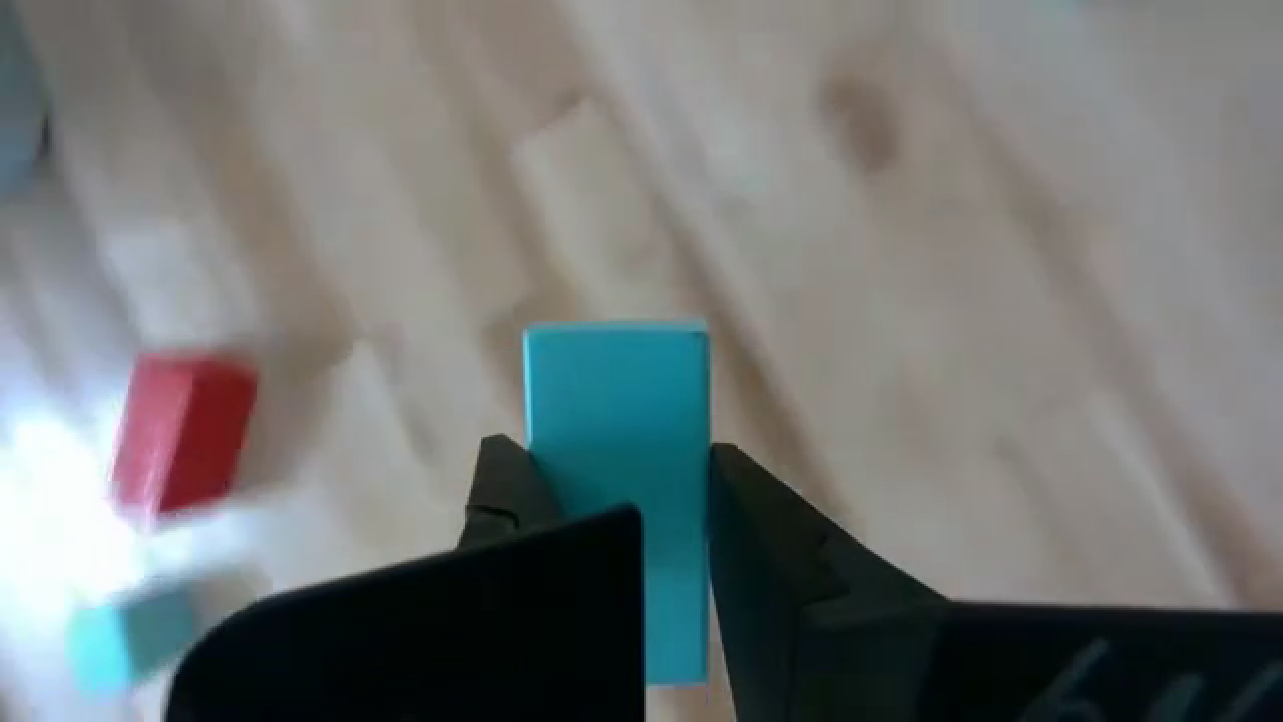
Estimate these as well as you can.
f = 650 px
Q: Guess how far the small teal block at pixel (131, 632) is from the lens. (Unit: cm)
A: It's 24.7 centimetres away.
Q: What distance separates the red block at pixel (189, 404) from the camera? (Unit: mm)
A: Looks like 236 millimetres.
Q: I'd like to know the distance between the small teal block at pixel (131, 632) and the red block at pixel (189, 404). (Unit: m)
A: Somewhere around 0.095 metres.
